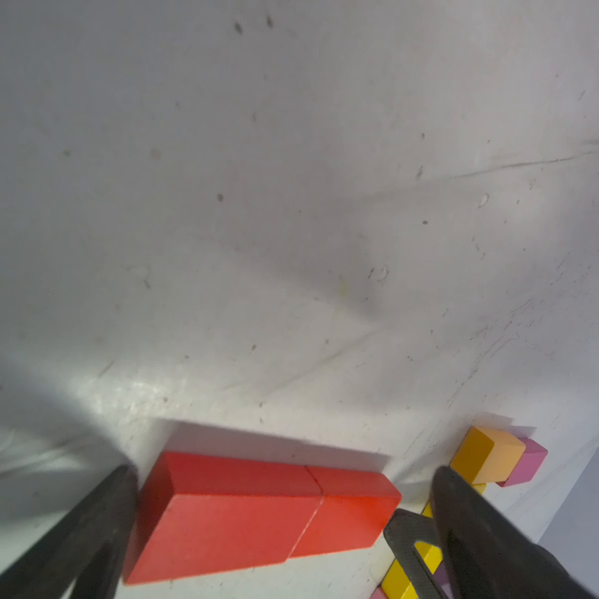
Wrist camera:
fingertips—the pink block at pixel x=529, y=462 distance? Around 0.249 m
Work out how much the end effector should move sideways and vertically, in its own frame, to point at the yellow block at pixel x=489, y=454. Right: 0.120 m, down: 0.081 m
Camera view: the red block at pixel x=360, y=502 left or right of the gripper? Right
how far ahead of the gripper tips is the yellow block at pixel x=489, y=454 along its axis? Around 0.076 m
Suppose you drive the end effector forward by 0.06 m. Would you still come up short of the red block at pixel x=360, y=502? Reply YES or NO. NO
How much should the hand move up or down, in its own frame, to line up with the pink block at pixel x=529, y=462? Down: 0.131 m
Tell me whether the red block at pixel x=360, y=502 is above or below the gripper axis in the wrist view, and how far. Down: 0.046 m
